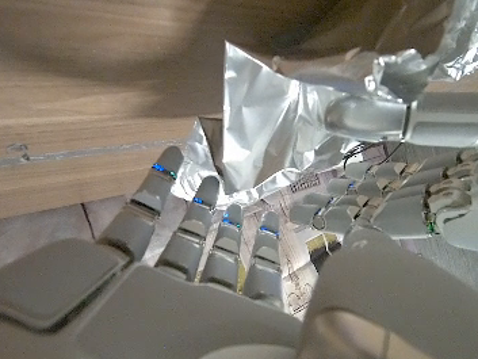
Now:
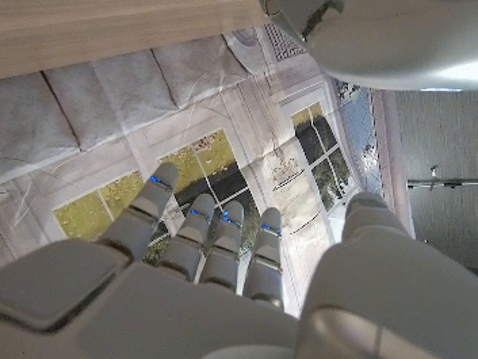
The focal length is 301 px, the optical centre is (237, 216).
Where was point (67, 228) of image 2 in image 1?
hidden
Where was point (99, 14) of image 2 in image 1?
[137, 167]
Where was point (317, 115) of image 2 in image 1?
[332, 241]
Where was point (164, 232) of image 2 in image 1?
hidden
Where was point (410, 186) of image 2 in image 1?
hidden
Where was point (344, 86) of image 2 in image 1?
hidden
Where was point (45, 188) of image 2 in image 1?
hidden
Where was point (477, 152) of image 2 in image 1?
out of view
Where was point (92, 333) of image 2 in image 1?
on the gripper
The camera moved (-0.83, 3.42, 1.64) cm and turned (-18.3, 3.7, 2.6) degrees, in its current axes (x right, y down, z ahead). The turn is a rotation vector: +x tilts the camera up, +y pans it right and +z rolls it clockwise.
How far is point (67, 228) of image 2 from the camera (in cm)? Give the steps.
Same point in image 1: hidden, so can't triangulate
Depth ≈ 49.7 cm
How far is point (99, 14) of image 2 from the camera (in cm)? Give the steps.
Same point in image 1: (137, 167)
Lens distortion: small, but non-square pixels can throw off triangulation
Depth ≈ 33.9 cm
